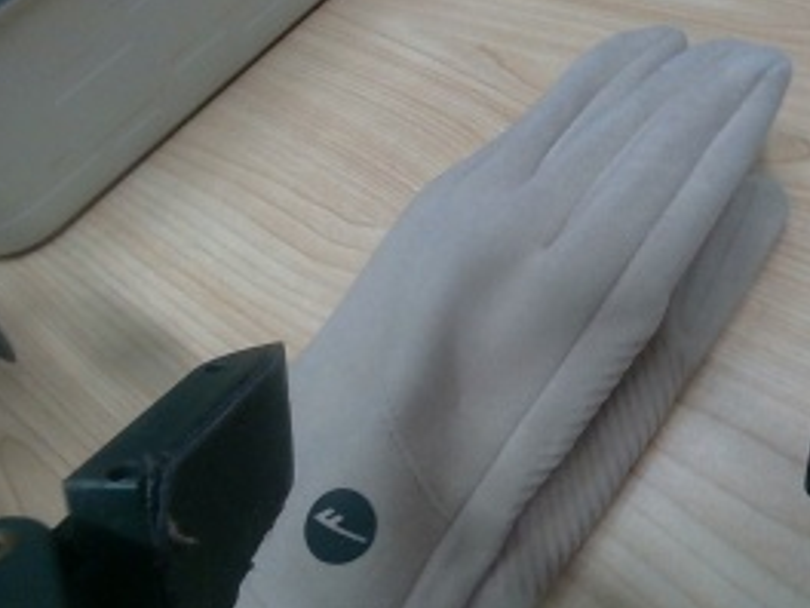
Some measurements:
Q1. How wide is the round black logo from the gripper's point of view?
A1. 1.4 cm.

